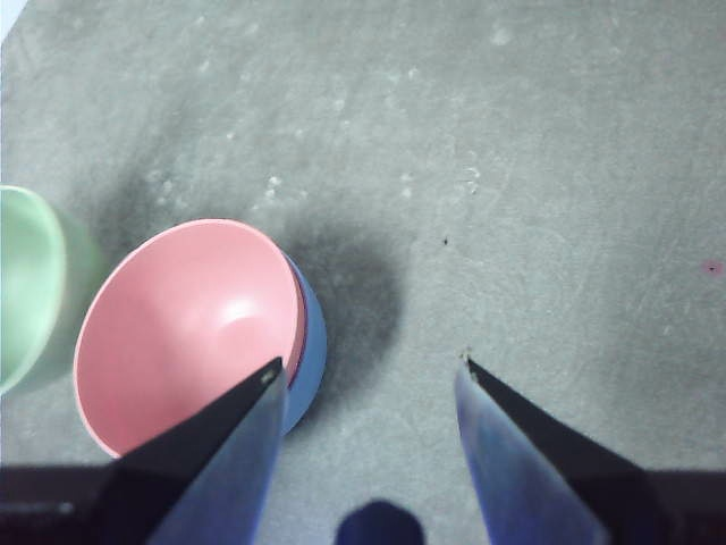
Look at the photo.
What's the depth of point (458,277) in this frame?
The estimated depth of point (458,277) from the camera is 0.349 m.
Answer this for the image: point (143,122) closer to the camera than point (258,304)? Reply YES or NO.
NO
From this vantage point, how far off is the red bowl seen at (188,324)?
Measured from the camera, the red bowl seen at (188,324) is 0.374 m away.
I need to know: is point (314,69) over 0.22 m from the camera? Reply YES or NO.
YES
Say which is more distant from the camera: point (649,417) or point (617,81).
When point (649,417) and point (617,81) are compared by camera distance, the farther is point (617,81).
Quick check: how far is the red bowl seen at (188,324) from point (143,122)?
Point (143,122) lies at a distance from the red bowl seen at (188,324) of about 0.288 m.
Estimate how far from the lens point (351,179) is.
Point (351,179) appears at a camera distance of 0.417 m.
